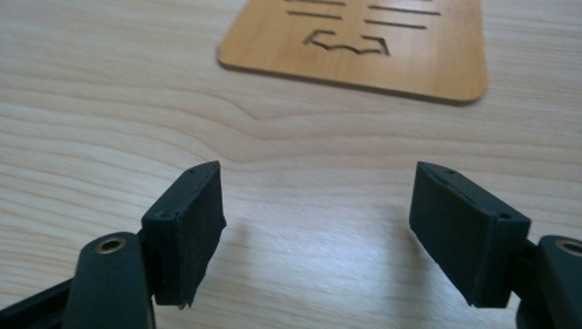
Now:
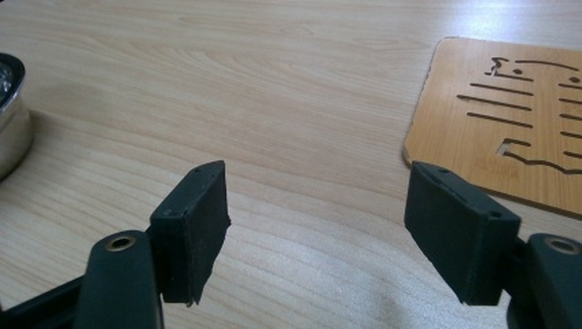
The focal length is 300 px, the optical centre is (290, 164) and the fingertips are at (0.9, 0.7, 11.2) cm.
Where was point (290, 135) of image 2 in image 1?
[111, 50]
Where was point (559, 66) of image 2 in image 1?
out of view
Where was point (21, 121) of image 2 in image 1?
out of view
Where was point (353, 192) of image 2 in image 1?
[162, 94]
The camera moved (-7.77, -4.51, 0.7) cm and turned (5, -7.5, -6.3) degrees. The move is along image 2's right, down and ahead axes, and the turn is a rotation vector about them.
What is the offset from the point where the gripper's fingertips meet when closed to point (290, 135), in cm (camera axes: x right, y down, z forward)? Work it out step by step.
Same point in image 1: (111, 50)
Lens distortion: small
With the camera's turn undone = (111, 50) rotated by (-5, 7.5, 6.3) degrees = (176, 70)
Shift in x = 176 - 290 = -114 px
Pixels from centre = 176 - 290 = -114 px
Depth = (focal length * move right - pixels from centre * move ahead) / shift = (300 * (-7.77) - (-114) * 0.7) / (-114) = (-2331 - (-79.8)) / (-114) = -2251.2 / (-114) = 19.7 cm
Right of the camera = (x - centre x) * depth / focal length = (290 - 290) * 19.7 / 300 = 0.0 cm
Down from the camera = (y - centre y) * depth / focal length = (135 - 164) * 19.7 / 300 = -1.9 cm
From the fingertips = (right, down, depth) - fingertips = (0.0, -1.9, 19.7) - (0.9, 0.7, 11.2) = (-0.9, -2.6, 8.5) cm
If I closed now, would that point be between the fingertips? no
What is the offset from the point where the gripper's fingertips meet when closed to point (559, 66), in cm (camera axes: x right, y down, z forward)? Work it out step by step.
Same point in image 1: out of view, so can't triangulate
Depth by eye ~ 20.1 cm
Right of the camera ~ 18.2 cm
Down from the camera ~ -6.6 cm
From the fingertips = (right, down, depth) - fingertips = (18.2, -6.6, 20.1) - (0.9, 0.7, 11.2) = (17.3, -7.3, 8.9) cm
If I closed now, would that point be between the fingertips? no
